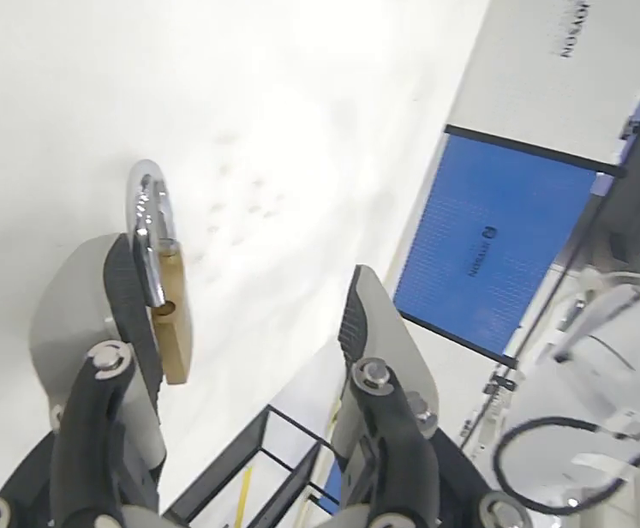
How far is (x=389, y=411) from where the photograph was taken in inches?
3.39

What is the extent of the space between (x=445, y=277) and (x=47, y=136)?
3429mm

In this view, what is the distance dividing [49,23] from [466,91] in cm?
313.8

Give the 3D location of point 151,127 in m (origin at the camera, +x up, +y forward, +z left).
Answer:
(0.046, 0.130, 0.055)

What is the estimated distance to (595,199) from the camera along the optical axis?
2.70 meters

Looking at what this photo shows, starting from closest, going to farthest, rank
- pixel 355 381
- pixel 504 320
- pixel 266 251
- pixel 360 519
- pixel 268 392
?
pixel 360 519, pixel 355 381, pixel 266 251, pixel 268 392, pixel 504 320

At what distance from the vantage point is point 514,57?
8.681ft

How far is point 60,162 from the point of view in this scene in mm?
106

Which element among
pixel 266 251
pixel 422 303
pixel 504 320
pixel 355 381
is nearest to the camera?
pixel 355 381

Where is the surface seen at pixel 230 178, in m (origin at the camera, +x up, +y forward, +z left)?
(0.038, 0.180, 0.039)

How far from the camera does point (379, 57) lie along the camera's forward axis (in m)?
0.27

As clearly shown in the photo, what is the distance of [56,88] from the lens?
0.10 metres

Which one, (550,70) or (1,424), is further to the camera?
(550,70)

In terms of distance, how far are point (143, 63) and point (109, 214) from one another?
0.05m

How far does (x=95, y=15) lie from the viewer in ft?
0.33

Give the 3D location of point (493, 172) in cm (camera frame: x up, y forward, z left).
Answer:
(60.5, 292.2, -114.8)

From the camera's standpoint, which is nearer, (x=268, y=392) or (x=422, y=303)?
(x=268, y=392)

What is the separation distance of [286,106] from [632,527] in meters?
6.26

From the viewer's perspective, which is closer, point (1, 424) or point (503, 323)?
point (1, 424)

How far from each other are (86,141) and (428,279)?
3457mm

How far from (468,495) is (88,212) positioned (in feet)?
0.41

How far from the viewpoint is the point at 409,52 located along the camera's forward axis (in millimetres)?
309

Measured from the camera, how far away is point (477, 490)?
0.08 meters
